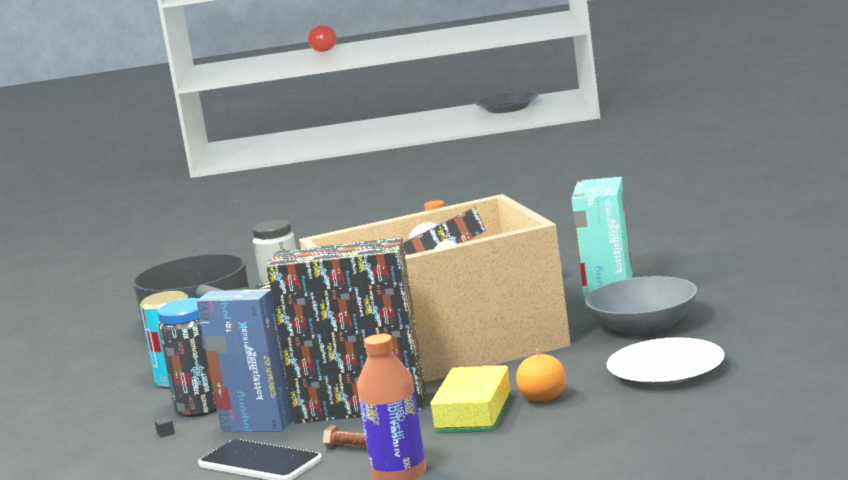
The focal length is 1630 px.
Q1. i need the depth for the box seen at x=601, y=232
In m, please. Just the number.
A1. 2.28

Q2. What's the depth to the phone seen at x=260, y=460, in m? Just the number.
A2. 1.93

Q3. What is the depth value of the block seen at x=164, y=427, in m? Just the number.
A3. 2.07

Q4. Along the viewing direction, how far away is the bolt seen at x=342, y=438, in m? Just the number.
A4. 1.94

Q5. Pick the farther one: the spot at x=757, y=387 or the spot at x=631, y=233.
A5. spot at x=631, y=233

